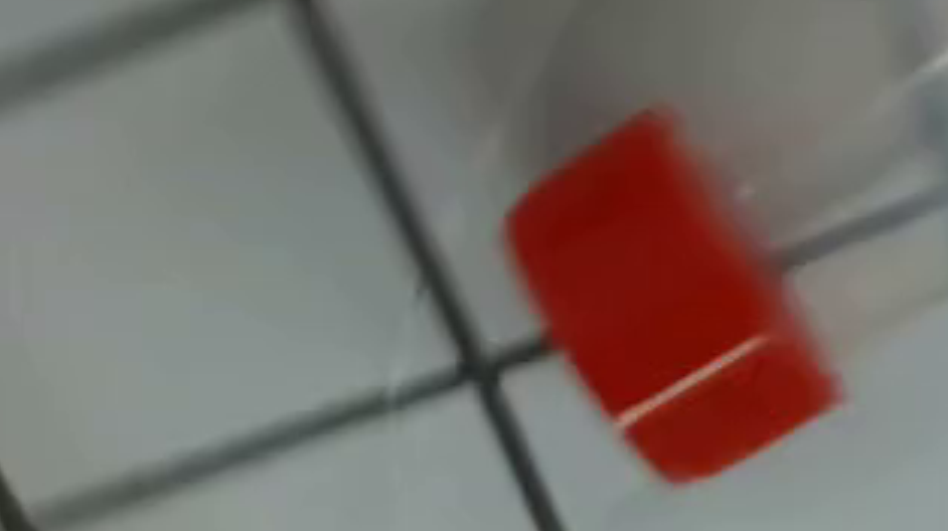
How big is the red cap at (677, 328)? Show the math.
True size ≈ 3.0 cm
Edges: (566, 164), (759, 448)
Apparent size = √((759 − 566)² + (448 − 164)²) = 343 px
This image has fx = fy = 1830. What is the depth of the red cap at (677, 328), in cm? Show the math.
Distance = focal length × true size ÷ apparent size = 1830 × 3.0 ÷ 343 = 16.0 cm
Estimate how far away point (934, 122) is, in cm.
18.0
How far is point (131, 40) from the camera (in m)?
0.177
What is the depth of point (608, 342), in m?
0.154
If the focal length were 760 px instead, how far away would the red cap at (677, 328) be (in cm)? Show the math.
Distance = focal length × true size ÷ apparent size = 760 × 3.0 ÷ 343 = 6.6 cm
